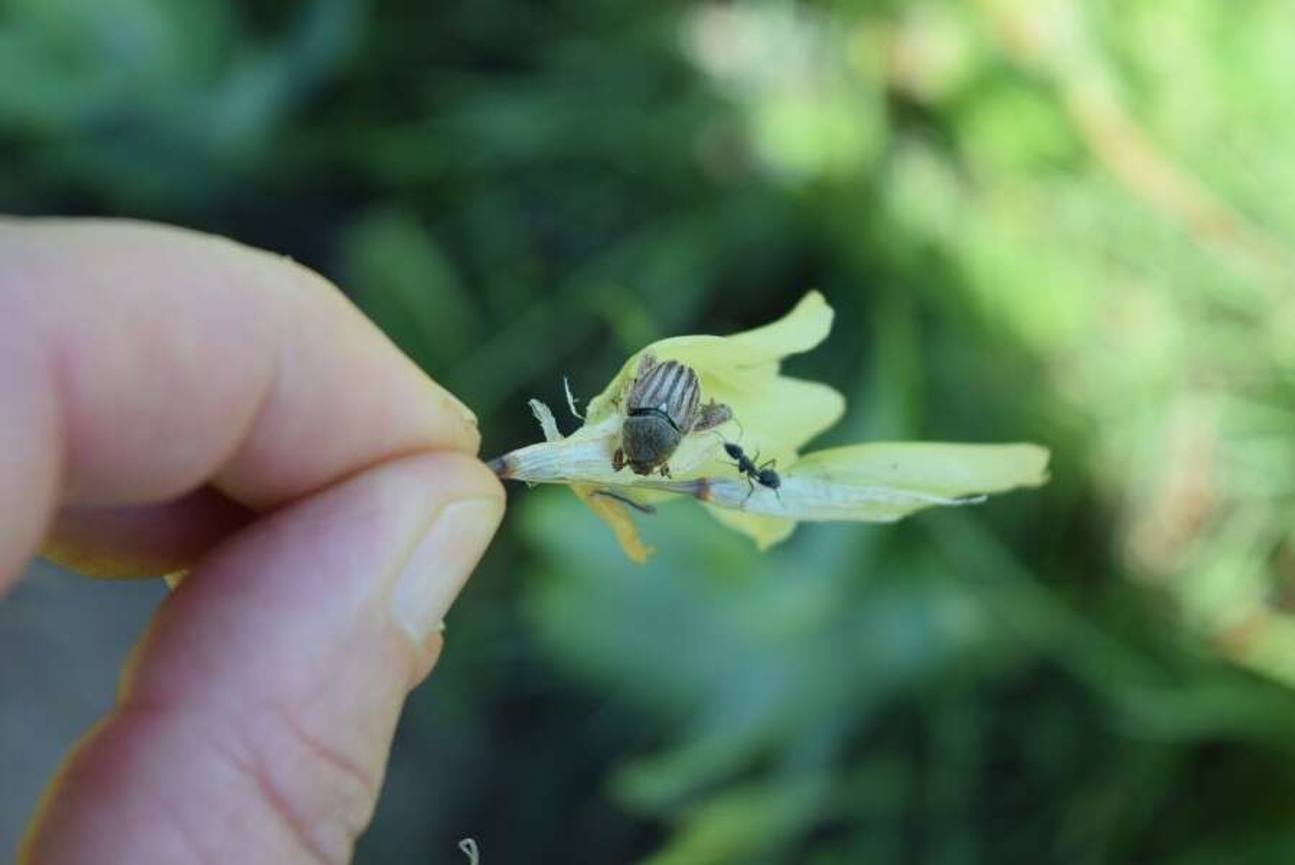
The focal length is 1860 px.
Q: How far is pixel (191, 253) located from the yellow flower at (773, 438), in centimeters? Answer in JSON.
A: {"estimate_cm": 4.5}
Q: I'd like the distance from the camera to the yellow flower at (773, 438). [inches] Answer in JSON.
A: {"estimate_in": 5.6}
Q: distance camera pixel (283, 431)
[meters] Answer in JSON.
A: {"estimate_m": 0.137}
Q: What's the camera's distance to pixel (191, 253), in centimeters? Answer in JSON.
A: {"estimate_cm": 12.8}
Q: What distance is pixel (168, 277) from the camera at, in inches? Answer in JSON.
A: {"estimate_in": 5.0}
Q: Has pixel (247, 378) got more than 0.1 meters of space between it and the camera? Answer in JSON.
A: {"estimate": true}
